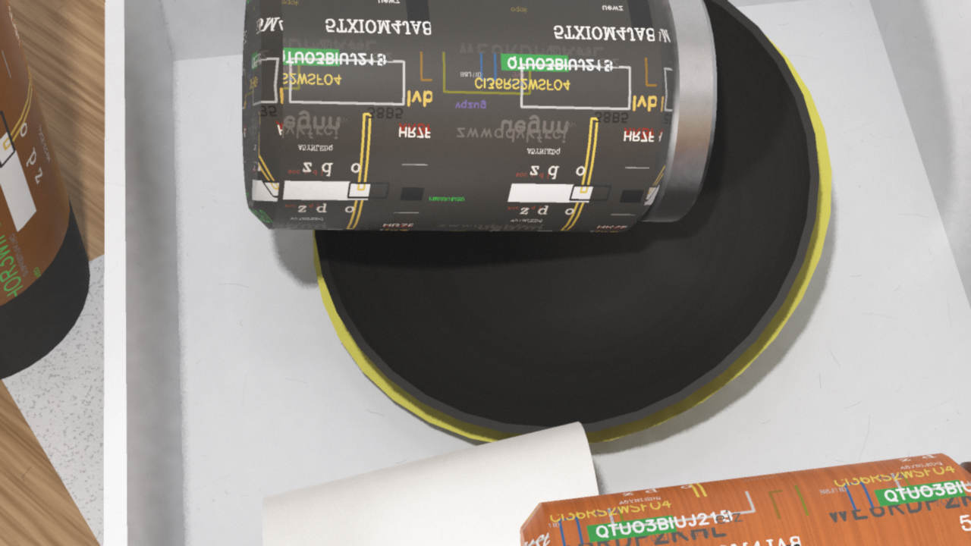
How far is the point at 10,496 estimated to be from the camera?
2.138 ft

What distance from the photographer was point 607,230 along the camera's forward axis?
24.80 inches

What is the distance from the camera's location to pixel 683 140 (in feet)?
1.97

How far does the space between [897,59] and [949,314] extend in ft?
0.39

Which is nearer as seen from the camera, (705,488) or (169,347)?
(705,488)

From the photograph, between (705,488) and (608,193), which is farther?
(608,193)

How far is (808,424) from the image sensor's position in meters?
0.66

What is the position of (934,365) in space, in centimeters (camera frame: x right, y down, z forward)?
(16.1, 3.3, 67.4)

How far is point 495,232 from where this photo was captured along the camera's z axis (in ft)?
2.23

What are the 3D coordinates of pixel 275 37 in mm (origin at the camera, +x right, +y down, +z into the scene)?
(-63, -71, 570)

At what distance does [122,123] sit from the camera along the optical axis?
593 millimetres

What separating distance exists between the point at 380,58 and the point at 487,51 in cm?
3.4

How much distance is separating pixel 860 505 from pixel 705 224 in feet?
0.64

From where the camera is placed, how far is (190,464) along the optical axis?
654 millimetres

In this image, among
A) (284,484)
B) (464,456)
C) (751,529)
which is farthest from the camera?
(284,484)

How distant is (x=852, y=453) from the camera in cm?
65.3

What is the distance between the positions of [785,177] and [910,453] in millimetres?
106
